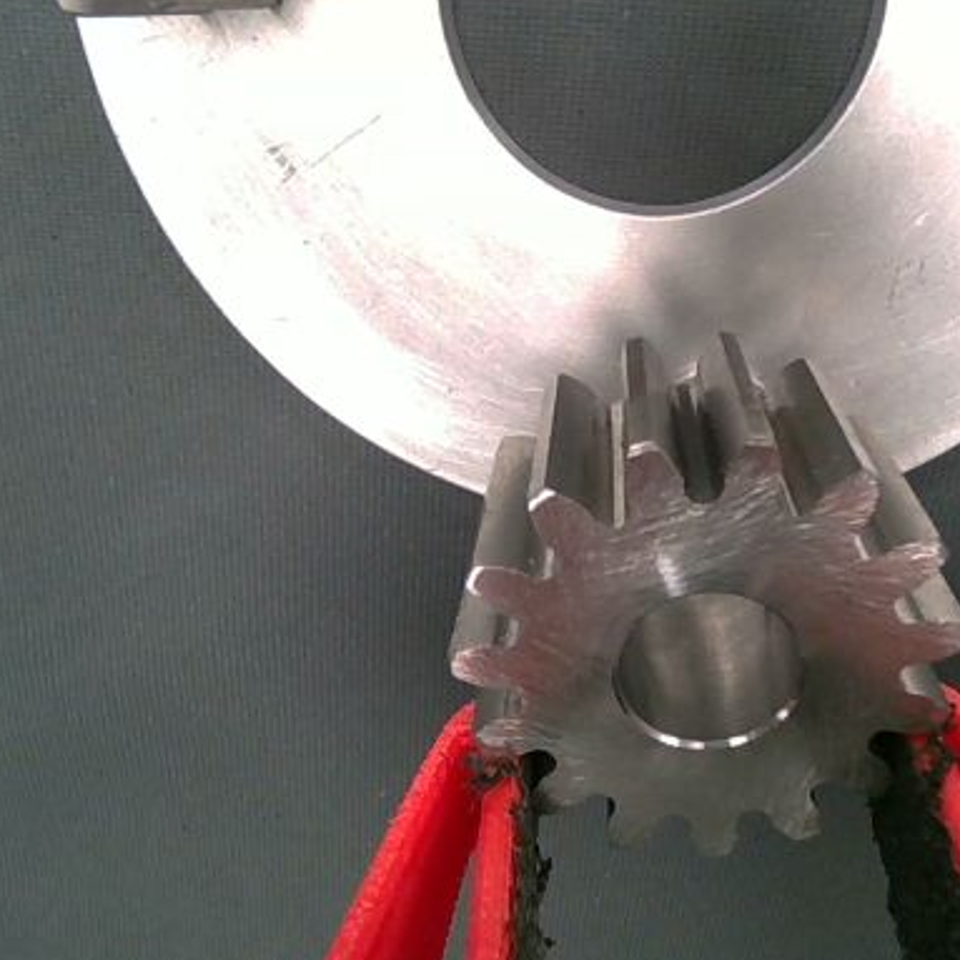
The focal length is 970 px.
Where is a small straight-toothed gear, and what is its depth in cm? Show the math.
Position in the image: (718, 662)
Endpoints: (517, 751), (870, 450)
Span in the image = √((870 - 517)² + (751 - 450)²) = 464 px
Physical span ≈ 3.7 cm
Distance = focal length × physical span / span in the image = 970 × 3.7 / 464 = 7.7 cm
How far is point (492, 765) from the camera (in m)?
0.08
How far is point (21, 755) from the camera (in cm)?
16.8
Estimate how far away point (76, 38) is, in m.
0.12
